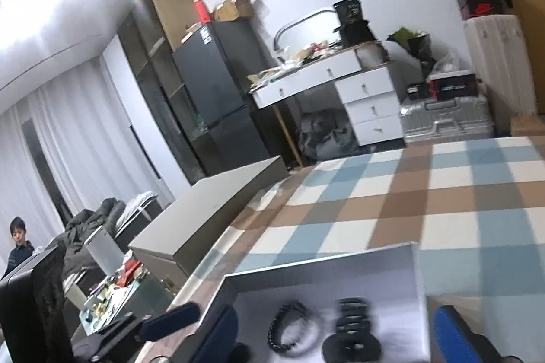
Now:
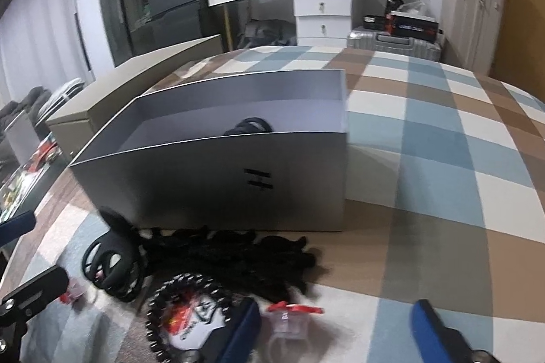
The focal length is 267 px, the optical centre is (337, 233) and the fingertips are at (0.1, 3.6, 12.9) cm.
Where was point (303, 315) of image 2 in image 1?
out of view
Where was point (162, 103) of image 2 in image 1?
[254, 277]
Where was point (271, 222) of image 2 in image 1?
out of view
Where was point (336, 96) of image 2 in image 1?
[412, 275]
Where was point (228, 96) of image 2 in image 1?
[317, 275]
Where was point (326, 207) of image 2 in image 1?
out of view
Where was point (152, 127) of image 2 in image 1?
[250, 298]
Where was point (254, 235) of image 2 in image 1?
out of view
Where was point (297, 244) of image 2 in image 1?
out of view
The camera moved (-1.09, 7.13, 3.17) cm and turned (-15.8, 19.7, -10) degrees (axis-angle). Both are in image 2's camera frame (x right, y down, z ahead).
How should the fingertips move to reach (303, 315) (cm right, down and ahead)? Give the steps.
Same point in image 1: out of view, so can't triangulate
Depth by eye ≈ 10.7 cm
Right of the camera = (x − centre x) × depth / focal length = (303 − 337) × 10.7 / 267 = -1.4 cm
Down from the camera = (y − centre y) × depth / focal length = (315 − 233) × 10.7 / 267 = 3.3 cm
Offset = (right, down, depth) − fingertips = (-1.4, 3.3, 10.7) − (0.1, 3.6, 12.9) = (-1.5, -0.3, -2.2) cm
Between the fingers? yes
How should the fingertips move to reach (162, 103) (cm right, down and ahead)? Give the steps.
Same point in image 1: (254, 277)
Lens distortion: too large to triangulate
Depth by eye ≈ 17.8 cm
Right of the camera ≈ -15.5 cm
Down from the camera ≈ -11.6 cm
Offset = (right, down, depth) − fingertips = (-15.5, -11.6, 17.8) − (0.1, 3.6, 12.9) = (-15.6, -15.2, 4.9) cm
Between the fingers? no
